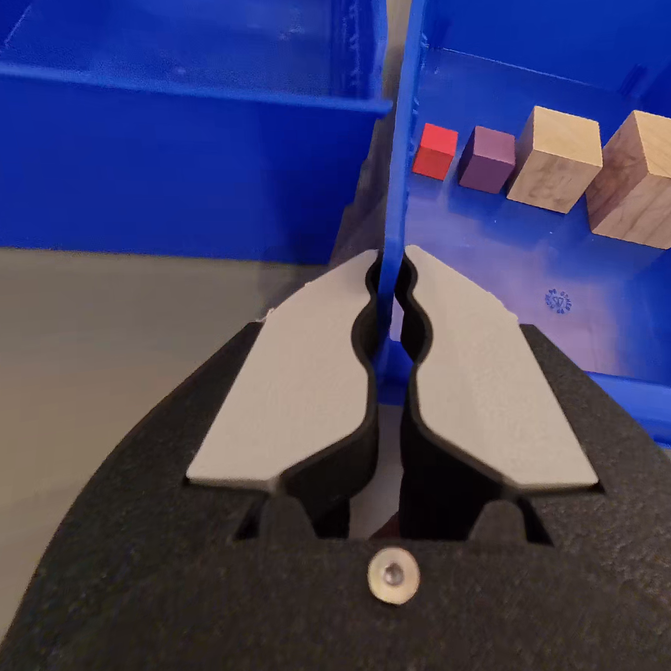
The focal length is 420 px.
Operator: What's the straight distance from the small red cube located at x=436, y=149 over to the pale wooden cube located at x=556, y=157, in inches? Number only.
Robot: 2.5
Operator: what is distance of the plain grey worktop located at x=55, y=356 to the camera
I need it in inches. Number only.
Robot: 7.3
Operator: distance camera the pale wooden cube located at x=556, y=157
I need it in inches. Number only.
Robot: 7.8
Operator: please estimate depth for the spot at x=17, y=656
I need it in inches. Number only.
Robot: 2.2
